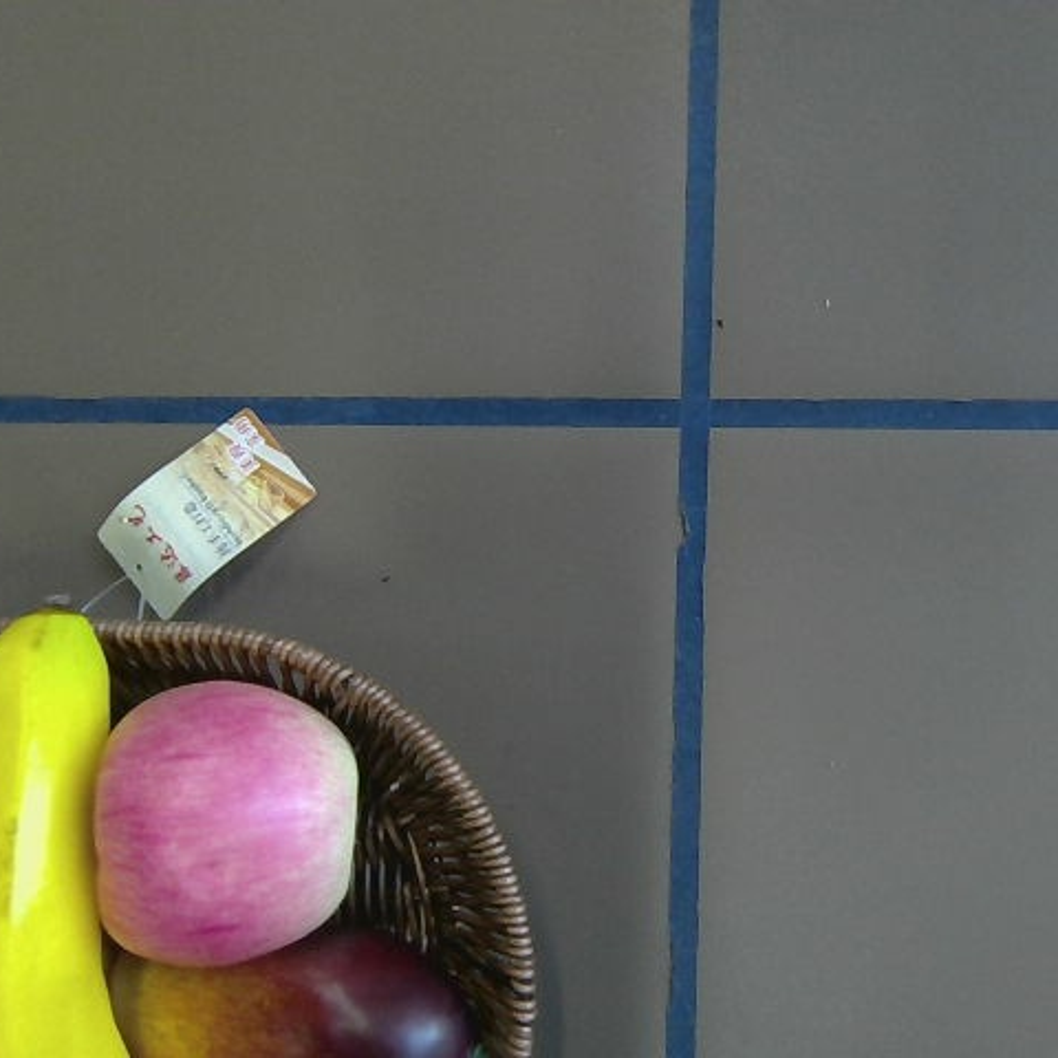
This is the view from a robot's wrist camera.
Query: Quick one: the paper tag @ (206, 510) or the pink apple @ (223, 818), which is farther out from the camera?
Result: the paper tag
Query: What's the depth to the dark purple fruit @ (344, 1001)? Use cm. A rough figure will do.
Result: 31 cm
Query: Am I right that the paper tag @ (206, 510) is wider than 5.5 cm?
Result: no
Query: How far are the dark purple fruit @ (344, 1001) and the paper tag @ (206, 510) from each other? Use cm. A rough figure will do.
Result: 17 cm
